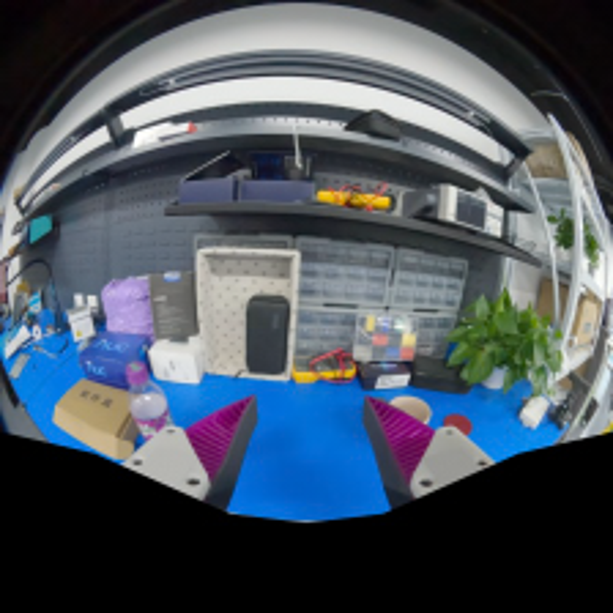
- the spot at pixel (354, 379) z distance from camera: 66.2 centimeters
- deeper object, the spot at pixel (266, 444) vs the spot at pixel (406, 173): the spot at pixel (406, 173)
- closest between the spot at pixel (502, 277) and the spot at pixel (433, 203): the spot at pixel (433, 203)
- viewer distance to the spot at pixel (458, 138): 58.3 centimeters
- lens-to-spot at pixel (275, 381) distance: 62.9 centimeters
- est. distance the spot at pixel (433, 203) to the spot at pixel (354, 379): 51.7 centimeters
